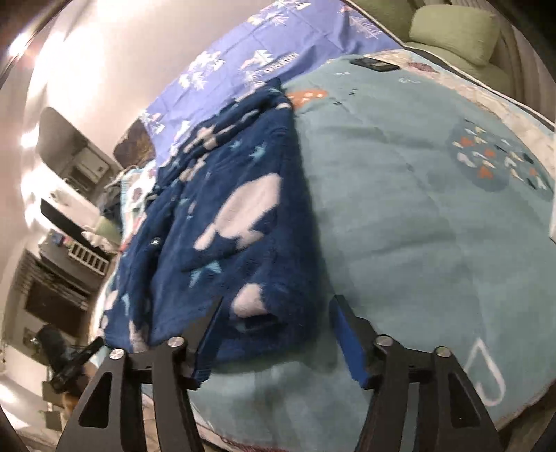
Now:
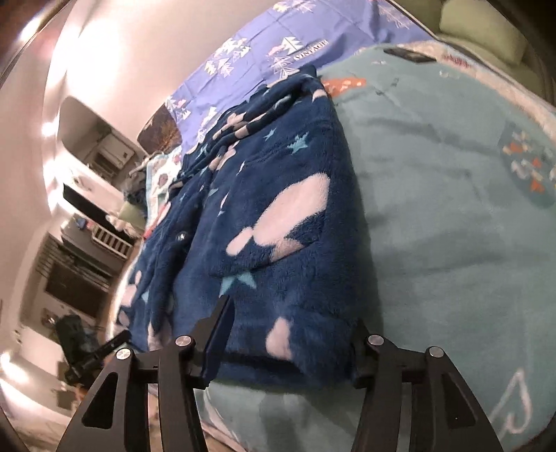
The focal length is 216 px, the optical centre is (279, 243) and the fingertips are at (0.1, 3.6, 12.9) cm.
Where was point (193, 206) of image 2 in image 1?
[165, 215]
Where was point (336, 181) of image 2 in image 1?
[285, 177]
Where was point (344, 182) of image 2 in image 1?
[293, 178]
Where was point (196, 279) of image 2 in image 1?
[168, 276]
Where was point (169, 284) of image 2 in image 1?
[146, 285]
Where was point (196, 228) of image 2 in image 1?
[167, 234]
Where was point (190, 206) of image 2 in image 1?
[163, 215]
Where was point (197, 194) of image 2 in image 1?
[169, 204]
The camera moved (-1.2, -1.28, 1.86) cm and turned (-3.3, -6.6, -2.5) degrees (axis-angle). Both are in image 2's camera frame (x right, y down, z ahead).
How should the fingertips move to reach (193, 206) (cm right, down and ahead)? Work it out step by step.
Match in image 1: (165, 215)
Lens distortion: too large to triangulate
Depth by eye ≈ 26.0 cm
Right of the camera ≈ -11.1 cm
Down from the camera ≈ -4.7 cm
From the fingertips = (right, down, depth) − fingertips = (-11.1, -4.7, 26.0) − (0.1, 3.6, 12.9) = (-11.2, -8.3, 13.1) cm
Would closing now pinch that exact spot? no
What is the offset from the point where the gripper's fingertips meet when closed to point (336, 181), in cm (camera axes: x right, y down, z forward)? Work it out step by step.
Match in image 1: (285, 177)
Lens distortion: too large to triangulate
Depth by eye ≈ 12.7 cm
Right of the camera ≈ 3.6 cm
Down from the camera ≈ -3.9 cm
From the fingertips = (right, down, depth) − fingertips = (3.6, -3.9, 12.7) − (0.1, 3.6, 12.9) = (3.5, -7.5, -0.2) cm
Would closing now pinch that exact spot? no
